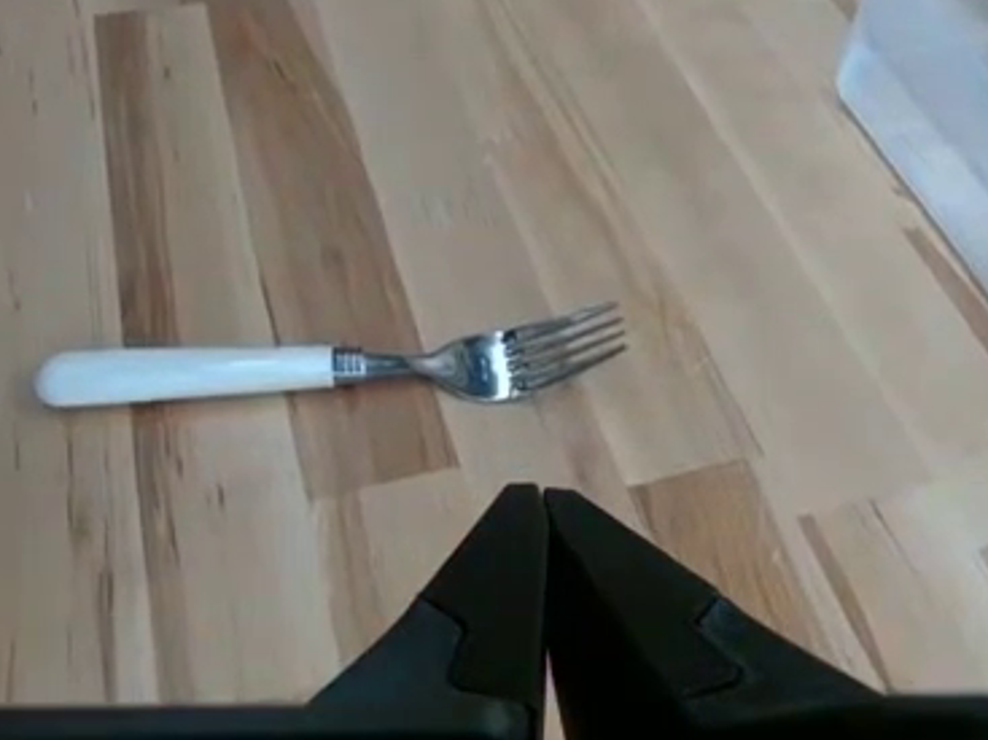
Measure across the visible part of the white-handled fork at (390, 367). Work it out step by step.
Actual span ≈ 17.3 cm
Edges: (42, 399), (624, 347)
Span in pixels = √((624 - 42)² + (399 - 347)²) = 584 px
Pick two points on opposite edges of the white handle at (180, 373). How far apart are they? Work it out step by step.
Actual span ≈ 8.4 cm
Edges: (35, 381), (331, 365)
Span in pixels = √((331 - 35)² + (381 - 365)²) = 296 px
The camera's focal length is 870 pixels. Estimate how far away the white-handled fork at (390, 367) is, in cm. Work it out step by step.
Depth = focal length × actual span / span in pixels = 870 × 17.3 / 584 = 25.8 cm
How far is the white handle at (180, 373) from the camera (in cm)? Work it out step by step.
Depth = focal length × actual span / span in pixels = 870 × 8.4 / 296 = 24.7 cm
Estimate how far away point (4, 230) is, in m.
0.286
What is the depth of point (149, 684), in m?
0.212
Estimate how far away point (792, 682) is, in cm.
6.0
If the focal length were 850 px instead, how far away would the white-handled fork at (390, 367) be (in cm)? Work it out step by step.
Depth = focal length × actual span / span in pixels = 850 × 17.3 / 584 = 25.2 cm
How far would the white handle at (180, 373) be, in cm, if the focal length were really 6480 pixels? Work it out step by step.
Depth = focal length × actual span / span in pixels = 6480 × 8.4 / 296 = 183.9 cm
